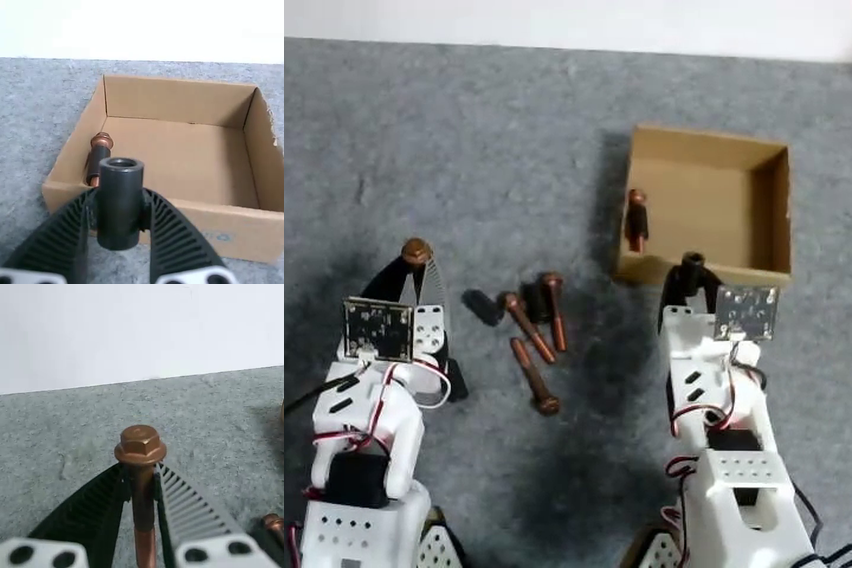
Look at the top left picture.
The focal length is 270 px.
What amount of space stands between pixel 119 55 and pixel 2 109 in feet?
0.619

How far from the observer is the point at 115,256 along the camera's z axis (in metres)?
0.179

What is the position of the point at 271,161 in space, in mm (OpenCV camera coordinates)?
(95, 14, 199)

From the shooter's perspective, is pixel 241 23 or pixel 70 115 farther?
pixel 241 23

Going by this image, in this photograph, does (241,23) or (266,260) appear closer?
(266,260)

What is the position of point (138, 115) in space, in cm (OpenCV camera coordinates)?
(-0.4, -2.9, 29.1)

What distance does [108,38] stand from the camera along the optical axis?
39.4 cm

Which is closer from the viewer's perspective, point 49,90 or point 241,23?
point 49,90

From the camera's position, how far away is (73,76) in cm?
36.8

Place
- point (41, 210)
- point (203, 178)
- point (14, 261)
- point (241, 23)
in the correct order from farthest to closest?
point (241, 23) > point (203, 178) > point (41, 210) > point (14, 261)

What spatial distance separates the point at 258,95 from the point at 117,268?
0.619 feet

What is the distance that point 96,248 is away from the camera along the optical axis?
0.183 meters

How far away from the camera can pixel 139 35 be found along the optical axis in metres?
0.389

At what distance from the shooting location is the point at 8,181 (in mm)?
226

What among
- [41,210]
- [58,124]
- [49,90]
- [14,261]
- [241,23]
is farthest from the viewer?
[241,23]

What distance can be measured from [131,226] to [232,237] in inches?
3.04

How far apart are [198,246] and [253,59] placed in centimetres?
38.8

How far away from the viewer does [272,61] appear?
412mm

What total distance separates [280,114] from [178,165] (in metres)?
0.149

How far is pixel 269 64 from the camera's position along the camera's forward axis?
1.338 feet

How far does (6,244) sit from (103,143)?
0.107 m

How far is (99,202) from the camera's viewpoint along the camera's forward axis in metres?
0.116

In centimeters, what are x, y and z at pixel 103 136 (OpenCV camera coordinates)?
(-3.5, -0.5, 24.3)
